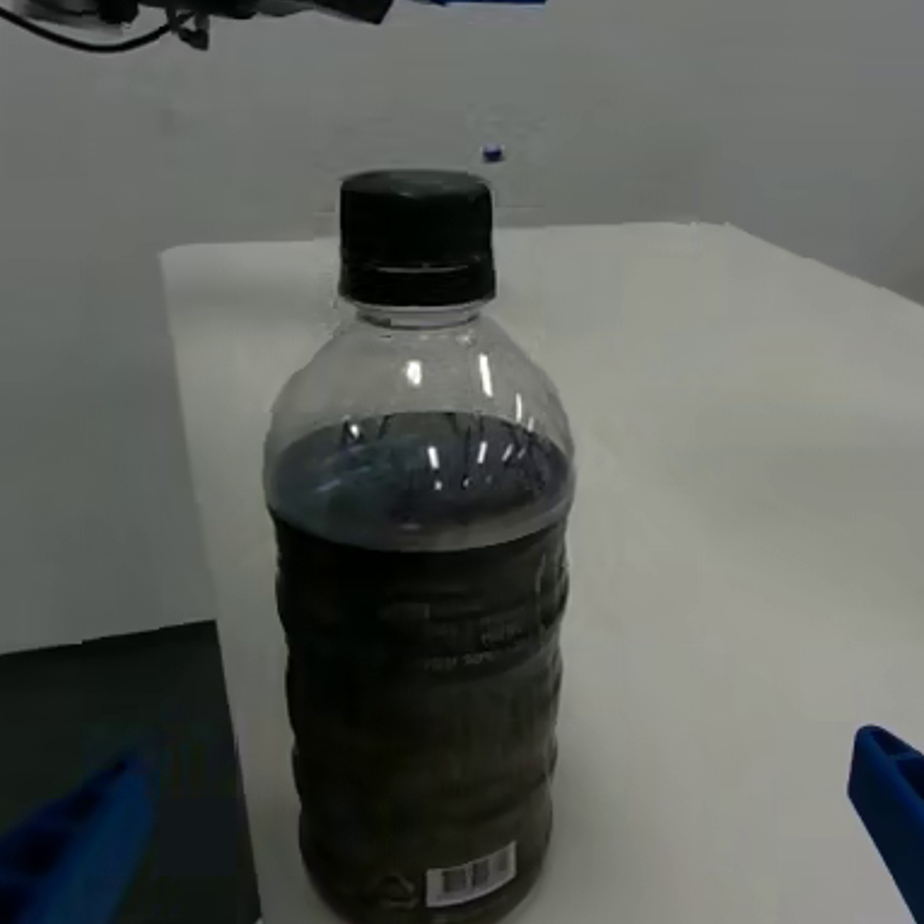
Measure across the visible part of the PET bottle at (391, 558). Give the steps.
Physical span ≈ 6.3 cm
Edges: (278, 558), (568, 558)
Span in pixels = 568 - 278 = 290 px
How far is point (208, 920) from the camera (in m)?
1.173
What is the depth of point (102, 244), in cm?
132.1
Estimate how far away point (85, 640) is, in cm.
161.4
